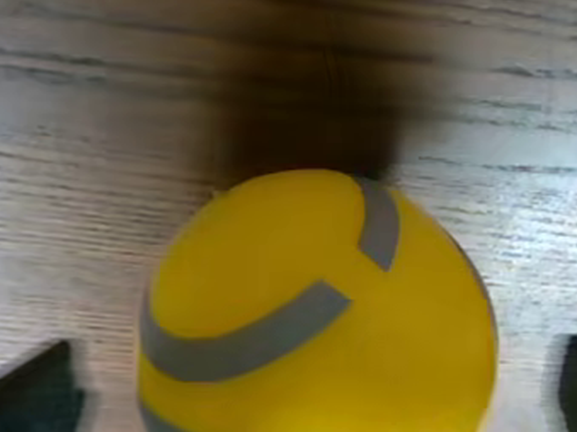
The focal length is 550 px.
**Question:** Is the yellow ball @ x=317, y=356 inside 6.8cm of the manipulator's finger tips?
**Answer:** Yes

